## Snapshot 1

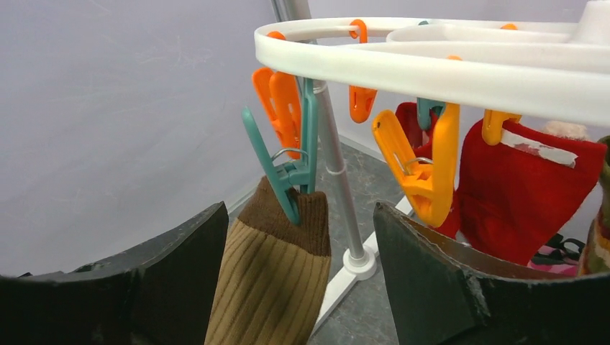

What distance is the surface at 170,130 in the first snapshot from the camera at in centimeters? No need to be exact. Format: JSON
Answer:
{"result_cm": 65}
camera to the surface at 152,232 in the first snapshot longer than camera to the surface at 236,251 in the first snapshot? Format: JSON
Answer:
{"result": true}
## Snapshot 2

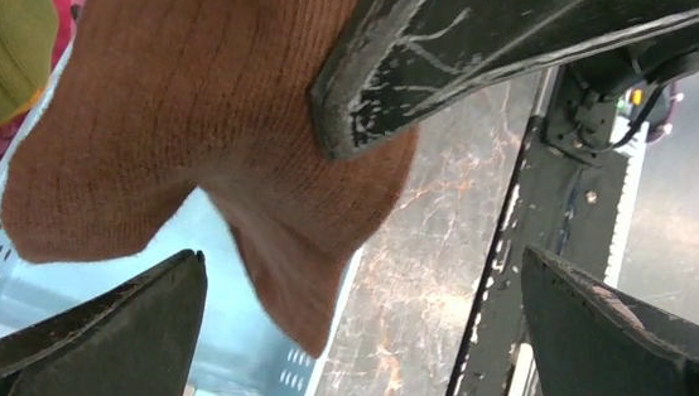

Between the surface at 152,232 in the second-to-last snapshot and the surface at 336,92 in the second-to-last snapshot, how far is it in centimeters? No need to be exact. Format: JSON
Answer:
{"result_cm": 55}
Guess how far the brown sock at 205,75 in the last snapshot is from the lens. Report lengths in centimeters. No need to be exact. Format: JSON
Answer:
{"result_cm": 8}
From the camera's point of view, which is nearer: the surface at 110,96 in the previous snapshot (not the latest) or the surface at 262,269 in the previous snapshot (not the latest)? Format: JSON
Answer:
{"result": "surface at 262,269 in the previous snapshot (not the latest)"}
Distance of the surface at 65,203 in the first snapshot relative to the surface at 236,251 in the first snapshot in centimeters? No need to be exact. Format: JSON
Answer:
{"result_cm": 59}
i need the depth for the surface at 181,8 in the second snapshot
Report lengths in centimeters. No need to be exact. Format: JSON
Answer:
{"result_cm": 8}
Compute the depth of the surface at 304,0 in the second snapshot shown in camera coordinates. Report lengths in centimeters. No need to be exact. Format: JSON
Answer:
{"result_cm": 8}
